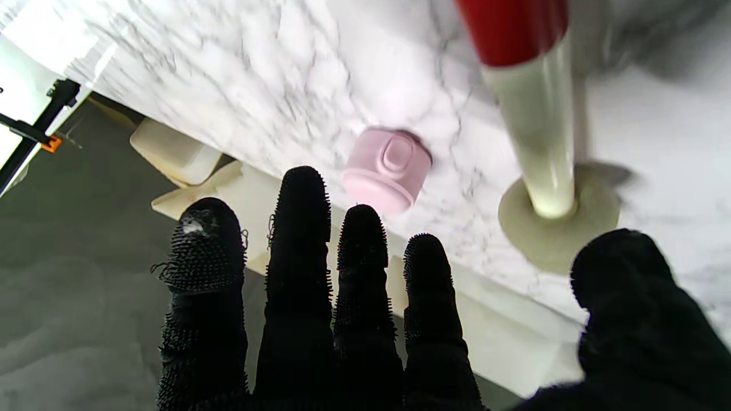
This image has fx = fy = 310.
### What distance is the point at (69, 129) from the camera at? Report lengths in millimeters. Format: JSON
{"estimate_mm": 519}

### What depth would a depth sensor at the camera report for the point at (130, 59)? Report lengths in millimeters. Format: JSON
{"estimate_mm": 321}

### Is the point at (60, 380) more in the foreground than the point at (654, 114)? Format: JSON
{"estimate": false}

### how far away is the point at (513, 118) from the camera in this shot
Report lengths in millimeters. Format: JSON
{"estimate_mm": 120}

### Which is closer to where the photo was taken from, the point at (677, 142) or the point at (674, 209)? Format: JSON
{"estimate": "point at (677, 142)"}

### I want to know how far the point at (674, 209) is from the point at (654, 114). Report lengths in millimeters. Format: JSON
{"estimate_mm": 87}

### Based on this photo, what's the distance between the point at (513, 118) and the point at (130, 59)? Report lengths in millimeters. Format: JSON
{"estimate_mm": 379}

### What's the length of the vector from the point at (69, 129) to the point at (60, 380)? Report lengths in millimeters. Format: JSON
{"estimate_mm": 403}

